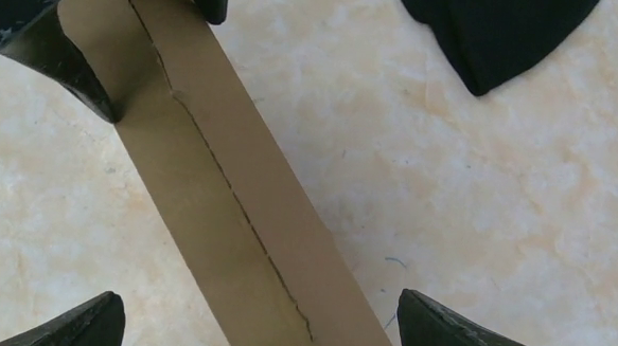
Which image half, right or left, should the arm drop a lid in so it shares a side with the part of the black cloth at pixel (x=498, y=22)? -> right
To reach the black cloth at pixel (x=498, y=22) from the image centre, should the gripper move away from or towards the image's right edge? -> towards
